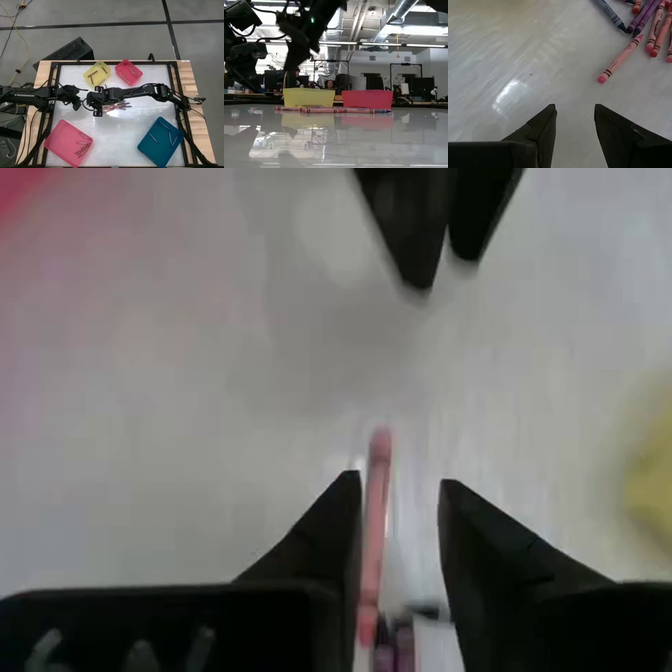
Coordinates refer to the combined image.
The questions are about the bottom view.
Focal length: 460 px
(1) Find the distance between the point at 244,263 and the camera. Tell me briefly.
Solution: It's about 24.8 cm away.
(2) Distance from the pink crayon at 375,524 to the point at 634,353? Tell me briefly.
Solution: I'd say 20.2 cm.
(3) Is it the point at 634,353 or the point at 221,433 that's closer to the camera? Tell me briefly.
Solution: Going with the point at 221,433.
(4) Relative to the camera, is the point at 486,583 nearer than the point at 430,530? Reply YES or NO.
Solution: YES.
